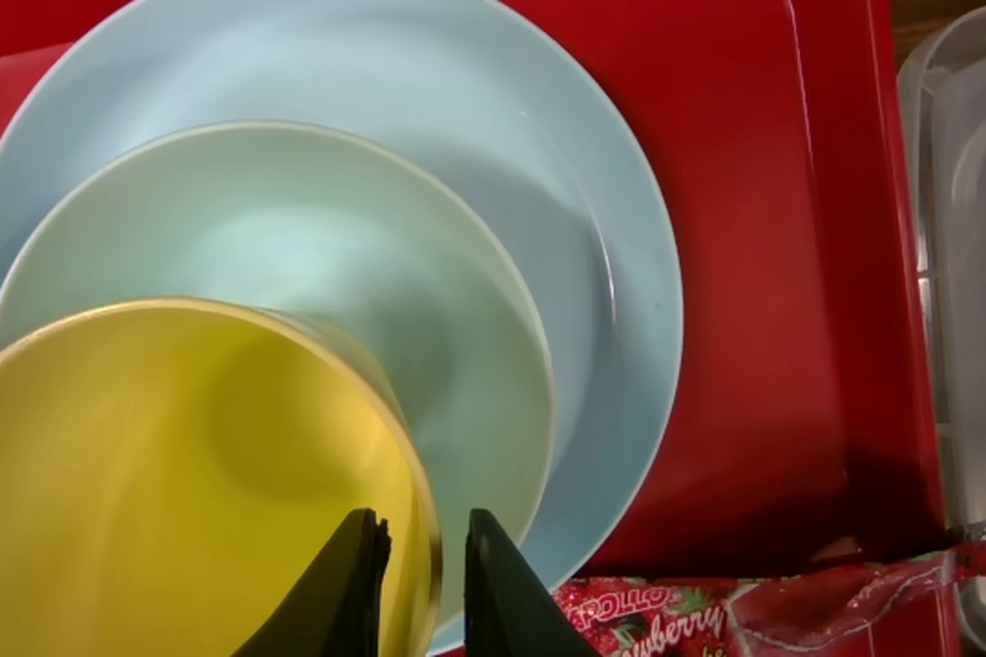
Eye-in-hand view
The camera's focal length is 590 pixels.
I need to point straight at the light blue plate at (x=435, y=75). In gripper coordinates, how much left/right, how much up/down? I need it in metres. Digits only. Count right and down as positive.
(0.003, -0.064)

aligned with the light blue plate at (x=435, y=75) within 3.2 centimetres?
no

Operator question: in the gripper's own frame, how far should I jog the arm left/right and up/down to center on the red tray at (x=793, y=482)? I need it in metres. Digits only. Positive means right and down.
(0.113, 0.048)

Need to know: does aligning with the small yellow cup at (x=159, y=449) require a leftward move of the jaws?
yes

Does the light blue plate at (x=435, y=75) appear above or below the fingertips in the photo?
above

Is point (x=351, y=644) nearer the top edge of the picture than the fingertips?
no

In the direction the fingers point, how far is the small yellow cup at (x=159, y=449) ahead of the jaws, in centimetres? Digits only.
3.7

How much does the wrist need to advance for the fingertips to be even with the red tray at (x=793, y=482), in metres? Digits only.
0.070

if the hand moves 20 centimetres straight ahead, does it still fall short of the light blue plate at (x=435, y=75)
no

